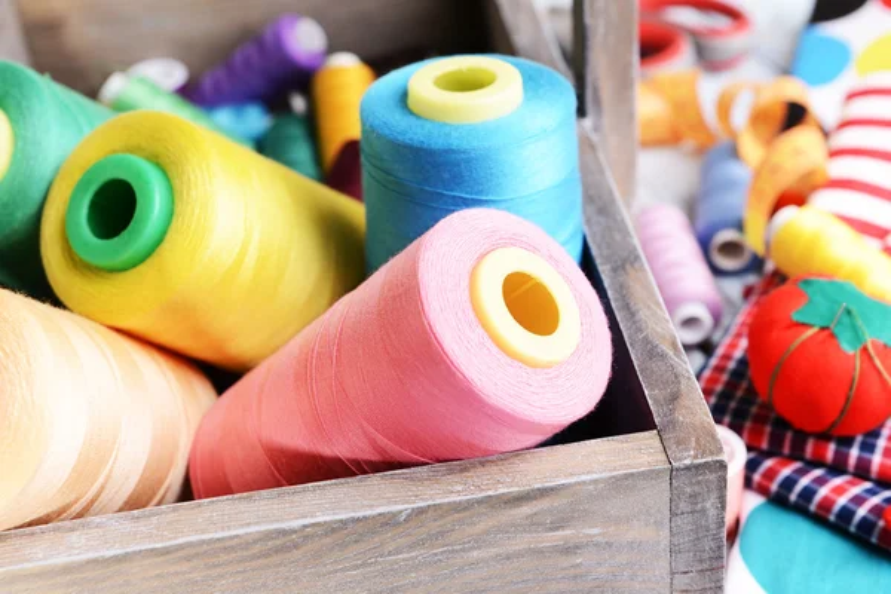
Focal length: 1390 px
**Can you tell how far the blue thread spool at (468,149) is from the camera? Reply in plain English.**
The estimated depth of the blue thread spool at (468,149) from the camera is 36.9 centimetres.

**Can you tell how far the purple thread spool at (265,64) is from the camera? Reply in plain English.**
The estimated depth of the purple thread spool at (265,64) from the camera is 59.6 centimetres.

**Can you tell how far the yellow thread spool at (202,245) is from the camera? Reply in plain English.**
The estimated depth of the yellow thread spool at (202,245) from the camera is 37.0 centimetres.

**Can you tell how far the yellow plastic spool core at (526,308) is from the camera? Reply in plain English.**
The estimated depth of the yellow plastic spool core at (526,308) from the camera is 34.6 centimetres.

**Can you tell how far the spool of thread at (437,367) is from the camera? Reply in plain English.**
The estimated depth of the spool of thread at (437,367) from the camera is 31.1 centimetres.

